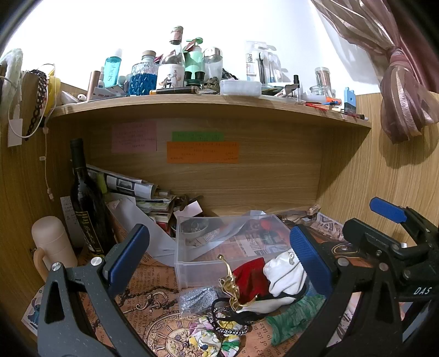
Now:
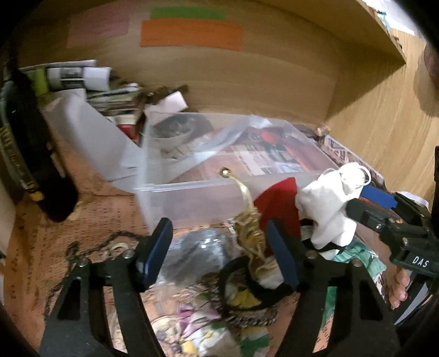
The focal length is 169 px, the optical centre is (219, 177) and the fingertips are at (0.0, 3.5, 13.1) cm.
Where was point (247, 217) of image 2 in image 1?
[227, 277]
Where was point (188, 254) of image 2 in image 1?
[199, 295]
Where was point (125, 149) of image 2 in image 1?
[162, 238]
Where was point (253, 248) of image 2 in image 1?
[232, 293]
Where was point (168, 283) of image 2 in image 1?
[186, 312]
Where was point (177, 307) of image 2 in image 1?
[190, 324]
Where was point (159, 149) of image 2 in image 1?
[184, 239]
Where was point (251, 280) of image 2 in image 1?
[232, 310]
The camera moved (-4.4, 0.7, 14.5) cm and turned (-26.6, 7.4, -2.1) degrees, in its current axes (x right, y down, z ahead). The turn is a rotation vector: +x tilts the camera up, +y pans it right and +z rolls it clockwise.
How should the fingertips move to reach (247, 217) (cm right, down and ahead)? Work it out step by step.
Same point in image 1: (227, 277)
Lens distortion: large, but it mostly cancels out here
Corrected for the turn = (227, 277) rotated by (26.6, -7.4, 2.1) degrees = (203, 189)
Disparity in x = 203 - 247 = -44 px
Pixels from centre = 203 - 219 = -16 px
Depth = (focal length · move right - pixels from centre · move ahead) / disparity = (169 · (-4.4) - (-16) · 14.5) / (-44) = (-743.6 - (-232)) / (-44) = -511.6 / (-44) = 11.6 cm
Right of the camera = (x - centre x) · depth / focal length = (247 - 219) · 11.6 / 169 = 1.9 cm
Down from the camera = (y - centre y) · depth / focal length = (217 - 177) · 11.6 / 169 = 2.7 cm
Offset = (right, down, depth) - fingertips = (1.9, 2.7, 11.6) - (0.0, 3.5, 13.1) = (1.9, -0.8, -1.5) cm
Between the fingers? maybe
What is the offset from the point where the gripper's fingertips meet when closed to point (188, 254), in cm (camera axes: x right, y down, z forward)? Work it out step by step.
Same point in image 1: (199, 295)
Lens distortion: too large to triangulate
Estimated depth ≈ 12.5 cm
Right of the camera ≈ -2.5 cm
Down from the camera ≈ 6.3 cm
Offset = (right, down, depth) - fingertips = (-2.5, 6.3, 12.5) - (0.0, 3.5, 13.1) = (-2.5, 2.8, -0.6) cm
Between the fingers? no
